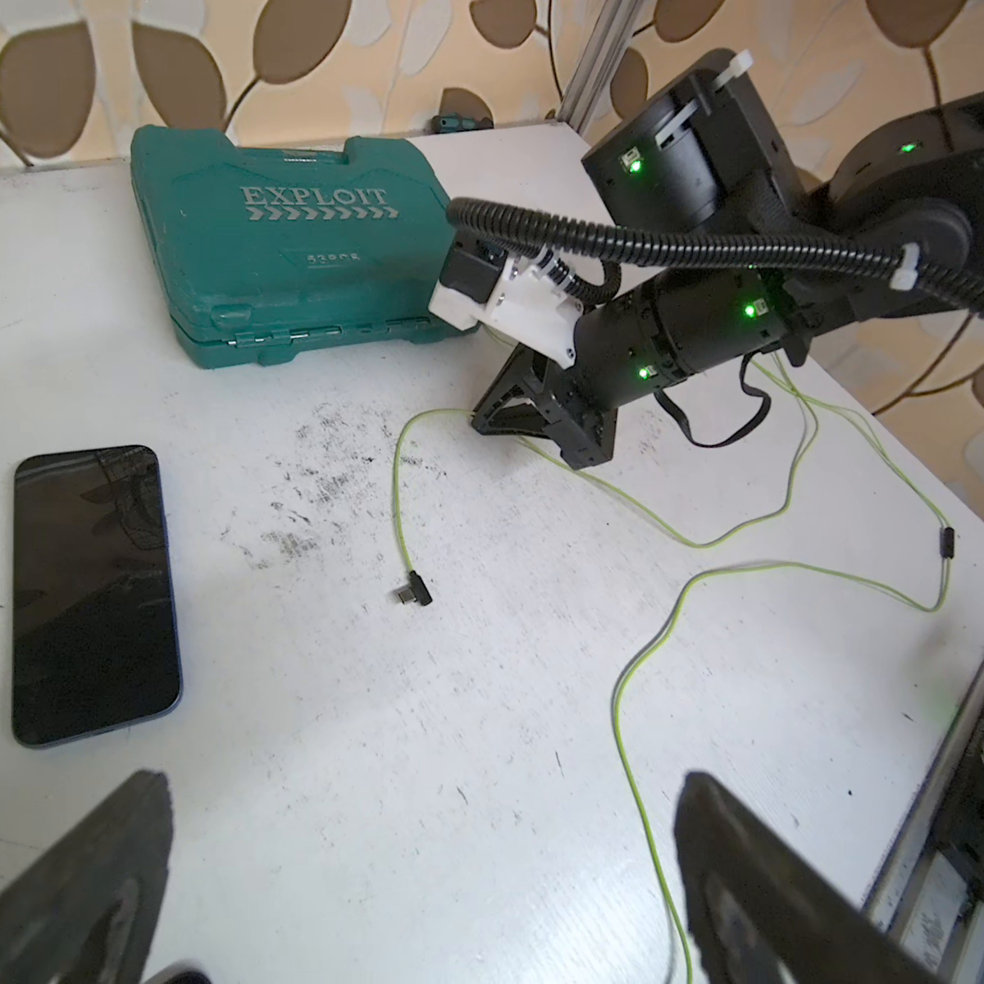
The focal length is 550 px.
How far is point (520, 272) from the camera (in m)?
0.30
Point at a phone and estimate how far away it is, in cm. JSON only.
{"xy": [95, 650], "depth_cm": 26.8}
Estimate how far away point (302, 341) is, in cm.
38.3
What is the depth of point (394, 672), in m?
0.31
